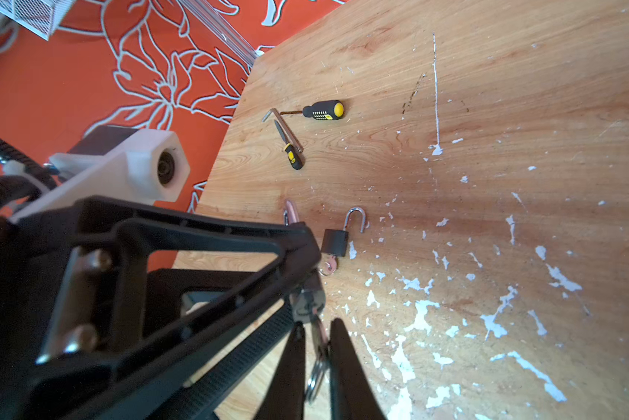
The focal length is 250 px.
Query: For the tool to point directly at the small screwdriver at x=325, y=109, does it move up or down in the camera picture?
Result: up
Query: How much reach is still needed along the approach axis to get level with the small screwdriver at x=325, y=109?
Result: about 0.336 m
Query: Where does the small screwdriver at x=325, y=109 sit laterally compared with the fingertips?
Result: right: 0.015 m
